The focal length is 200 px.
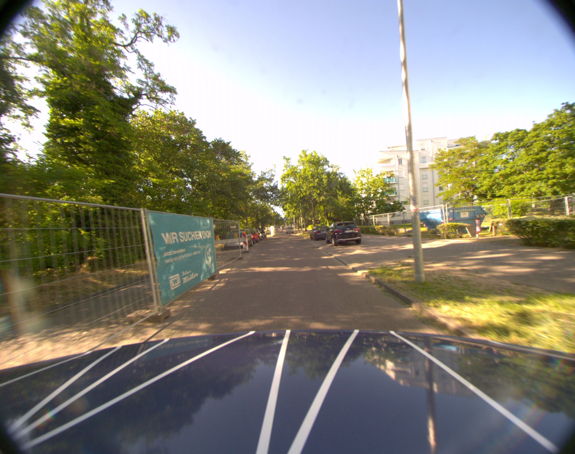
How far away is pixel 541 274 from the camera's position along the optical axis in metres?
4.82

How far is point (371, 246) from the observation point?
41.2 feet

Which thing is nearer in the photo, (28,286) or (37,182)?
(37,182)

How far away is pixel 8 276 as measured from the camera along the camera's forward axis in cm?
534

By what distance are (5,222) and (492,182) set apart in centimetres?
3438

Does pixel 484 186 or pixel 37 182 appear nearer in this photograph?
pixel 37 182

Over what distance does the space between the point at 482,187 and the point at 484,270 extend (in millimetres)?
25125

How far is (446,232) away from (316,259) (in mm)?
7559

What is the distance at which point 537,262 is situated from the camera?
5776mm

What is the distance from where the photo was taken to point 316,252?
42.1 ft

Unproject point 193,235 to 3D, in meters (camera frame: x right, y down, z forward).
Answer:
(-2.58, 0.17, 5.48)

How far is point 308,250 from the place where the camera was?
1398 centimetres

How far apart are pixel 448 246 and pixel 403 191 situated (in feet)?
128

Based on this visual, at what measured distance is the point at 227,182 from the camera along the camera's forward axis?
20.8 meters

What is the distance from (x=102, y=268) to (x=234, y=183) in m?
14.2

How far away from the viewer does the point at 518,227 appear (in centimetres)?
745

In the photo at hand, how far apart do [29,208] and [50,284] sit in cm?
374

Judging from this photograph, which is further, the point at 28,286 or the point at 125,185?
the point at 125,185

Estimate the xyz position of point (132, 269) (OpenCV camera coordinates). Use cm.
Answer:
(-693, 180, 896)

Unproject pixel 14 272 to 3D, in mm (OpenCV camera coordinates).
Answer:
(-6483, 1012, 4777)

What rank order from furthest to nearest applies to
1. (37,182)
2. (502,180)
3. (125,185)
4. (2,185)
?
(502,180) → (125,185) → (37,182) → (2,185)

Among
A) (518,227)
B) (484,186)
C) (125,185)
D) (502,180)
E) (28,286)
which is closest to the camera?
(28,286)

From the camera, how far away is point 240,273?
7.69 m
